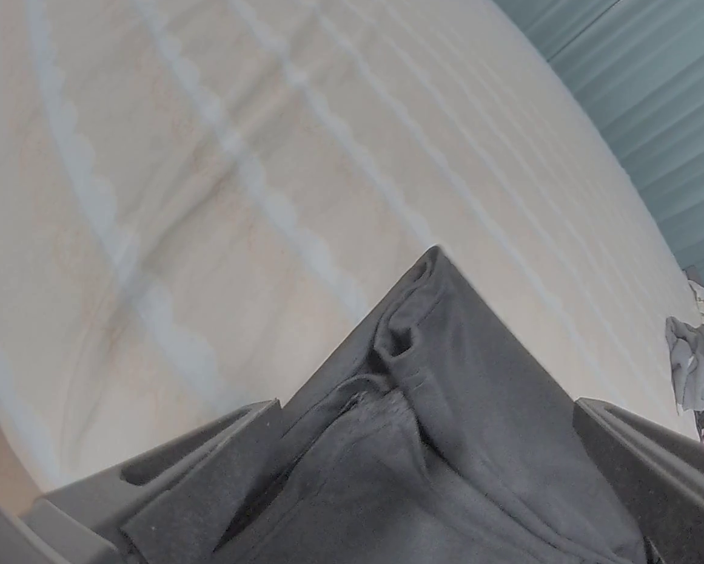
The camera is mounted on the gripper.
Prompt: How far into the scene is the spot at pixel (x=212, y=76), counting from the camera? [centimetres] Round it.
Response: 17

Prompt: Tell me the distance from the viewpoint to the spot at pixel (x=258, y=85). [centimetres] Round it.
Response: 19

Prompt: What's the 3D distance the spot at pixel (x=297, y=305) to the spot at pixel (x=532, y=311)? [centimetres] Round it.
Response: 19

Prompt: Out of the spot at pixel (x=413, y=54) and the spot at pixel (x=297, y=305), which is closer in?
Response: spot at pixel (x=297, y=305)

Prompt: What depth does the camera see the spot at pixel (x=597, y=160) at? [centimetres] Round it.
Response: 60

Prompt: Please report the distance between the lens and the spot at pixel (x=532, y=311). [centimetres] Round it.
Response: 24

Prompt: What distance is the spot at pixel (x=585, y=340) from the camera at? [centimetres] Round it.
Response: 26

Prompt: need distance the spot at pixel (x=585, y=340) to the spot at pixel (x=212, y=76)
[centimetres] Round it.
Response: 38

